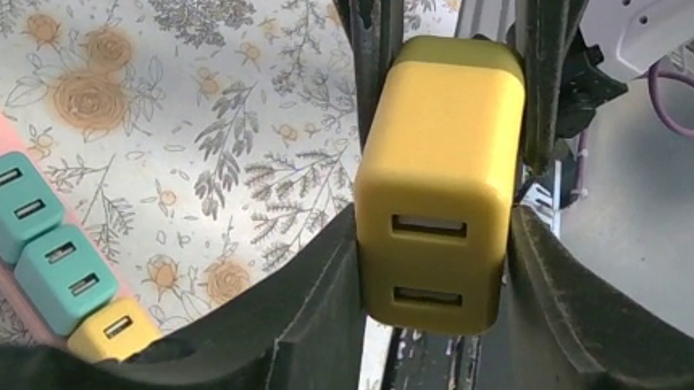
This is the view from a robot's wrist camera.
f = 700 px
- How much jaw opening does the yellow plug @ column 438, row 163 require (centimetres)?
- About 2.5 centimetres
